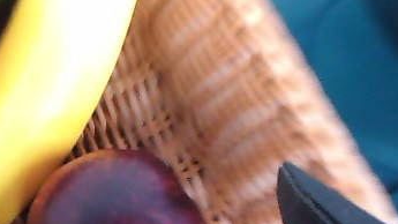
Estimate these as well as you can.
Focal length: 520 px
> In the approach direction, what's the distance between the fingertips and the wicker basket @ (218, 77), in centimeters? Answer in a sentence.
Ignoring sideways offset, the wicker basket @ (218, 77) is ahead of the fingertips along the tool axis by 8.4 cm.
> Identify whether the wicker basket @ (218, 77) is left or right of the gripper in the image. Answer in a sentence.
Compared with the jaws, the wicker basket @ (218, 77) is off to the right.
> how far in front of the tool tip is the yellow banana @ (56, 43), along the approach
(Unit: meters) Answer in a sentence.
Depth-wise, along the approach, the yellow banana @ (56, 43) lies in front of the fingers by 0.071 m.
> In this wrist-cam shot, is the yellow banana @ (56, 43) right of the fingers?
no
